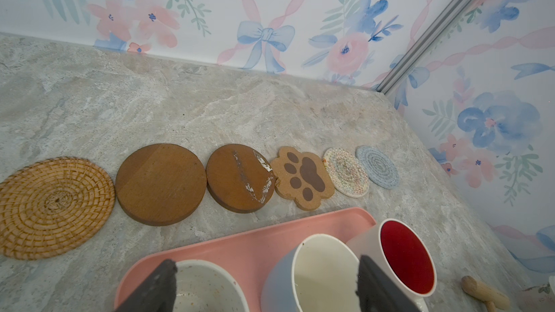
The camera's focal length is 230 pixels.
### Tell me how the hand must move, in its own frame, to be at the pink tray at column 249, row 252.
0.7 in to the left; 6.2 in down; 5.1 in forward.

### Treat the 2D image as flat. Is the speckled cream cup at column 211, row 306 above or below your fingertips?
Below.

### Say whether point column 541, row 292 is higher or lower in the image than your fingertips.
Lower.

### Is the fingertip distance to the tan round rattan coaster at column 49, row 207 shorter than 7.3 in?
No.

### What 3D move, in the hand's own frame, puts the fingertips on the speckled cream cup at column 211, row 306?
2.0 in to the left; 5.6 in down; 2.5 in forward.

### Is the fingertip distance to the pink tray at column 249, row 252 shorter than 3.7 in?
No.

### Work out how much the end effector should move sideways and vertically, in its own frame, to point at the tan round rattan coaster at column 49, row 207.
8.8 in to the left; 3.0 in down.

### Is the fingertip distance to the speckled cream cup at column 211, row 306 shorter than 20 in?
Yes.

